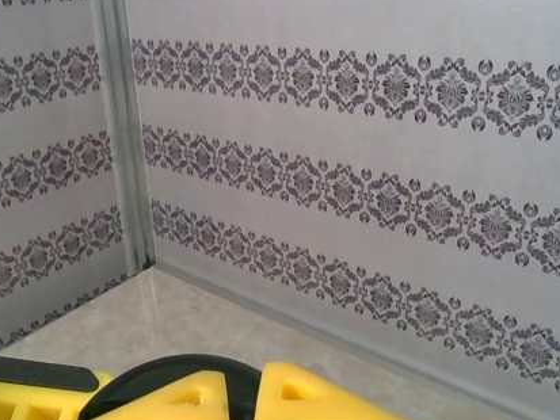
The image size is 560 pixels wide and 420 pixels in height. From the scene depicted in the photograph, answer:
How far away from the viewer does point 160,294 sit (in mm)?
828

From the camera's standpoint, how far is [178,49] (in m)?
0.753

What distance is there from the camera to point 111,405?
0.336 feet

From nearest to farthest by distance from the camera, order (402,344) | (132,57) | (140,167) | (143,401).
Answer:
(143,401)
(402,344)
(132,57)
(140,167)

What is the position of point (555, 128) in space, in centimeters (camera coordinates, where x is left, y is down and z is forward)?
(-25.3, -7.6, 50.6)

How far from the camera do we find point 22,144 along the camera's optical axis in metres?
0.733

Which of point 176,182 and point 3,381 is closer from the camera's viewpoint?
point 3,381

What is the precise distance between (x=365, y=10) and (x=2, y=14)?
467 millimetres

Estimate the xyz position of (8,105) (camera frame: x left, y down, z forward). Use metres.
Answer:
(0.373, -0.145, 0.702)

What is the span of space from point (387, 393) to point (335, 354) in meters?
0.088

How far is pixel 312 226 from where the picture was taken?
72.0 cm

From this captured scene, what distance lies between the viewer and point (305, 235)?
731 millimetres

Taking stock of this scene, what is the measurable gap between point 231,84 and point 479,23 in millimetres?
327

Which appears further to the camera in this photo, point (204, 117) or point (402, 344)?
point (204, 117)

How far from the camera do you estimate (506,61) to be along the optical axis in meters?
0.510

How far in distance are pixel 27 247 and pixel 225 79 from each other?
0.390 meters

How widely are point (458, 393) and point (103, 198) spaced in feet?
1.968

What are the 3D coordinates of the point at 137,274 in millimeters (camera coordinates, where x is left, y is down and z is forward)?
(252, 114, 931)

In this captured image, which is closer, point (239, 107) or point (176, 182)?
point (239, 107)

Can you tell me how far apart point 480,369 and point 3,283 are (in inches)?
25.78

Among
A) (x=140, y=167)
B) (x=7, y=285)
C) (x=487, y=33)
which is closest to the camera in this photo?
(x=487, y=33)

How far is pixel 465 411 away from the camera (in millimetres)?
610

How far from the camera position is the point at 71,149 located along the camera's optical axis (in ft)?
2.622
